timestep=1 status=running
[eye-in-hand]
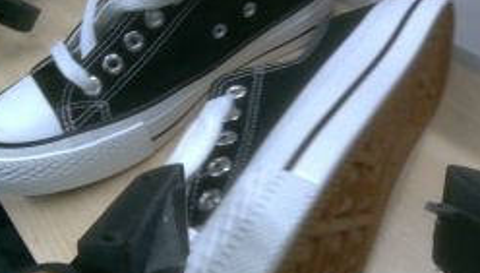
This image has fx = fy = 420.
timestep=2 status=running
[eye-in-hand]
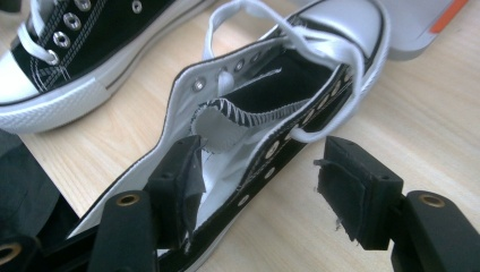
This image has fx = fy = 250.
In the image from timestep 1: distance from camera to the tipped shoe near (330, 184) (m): 0.12
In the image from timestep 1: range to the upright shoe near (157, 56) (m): 0.23
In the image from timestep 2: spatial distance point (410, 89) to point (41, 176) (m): 0.41
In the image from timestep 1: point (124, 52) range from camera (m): 0.23
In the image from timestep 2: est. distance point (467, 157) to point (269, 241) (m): 0.15
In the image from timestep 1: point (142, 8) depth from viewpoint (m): 0.22
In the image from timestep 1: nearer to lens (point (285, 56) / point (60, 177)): point (60, 177)
